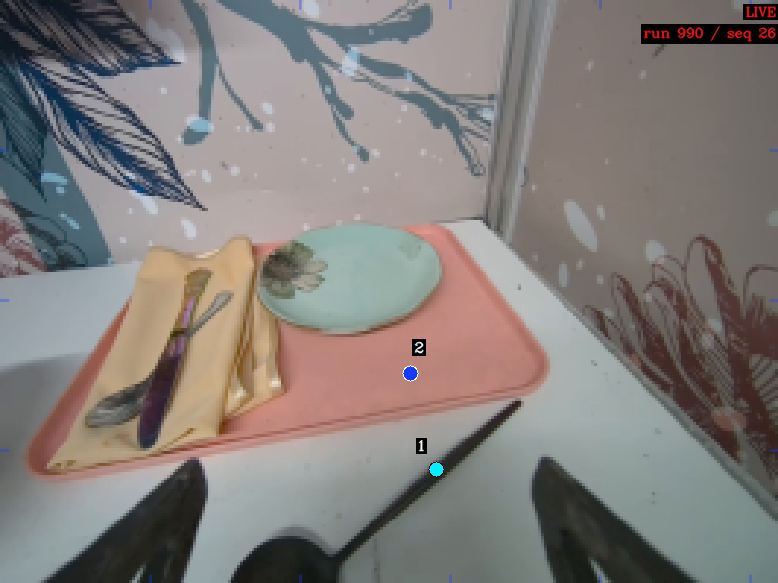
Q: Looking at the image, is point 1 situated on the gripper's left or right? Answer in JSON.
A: {"estimate": "right"}
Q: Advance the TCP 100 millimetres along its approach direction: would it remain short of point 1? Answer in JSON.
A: {"estimate": false}
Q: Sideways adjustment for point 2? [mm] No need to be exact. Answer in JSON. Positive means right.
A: {"right_mm": 32}
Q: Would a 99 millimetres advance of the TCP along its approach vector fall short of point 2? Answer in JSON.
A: {"estimate": true}
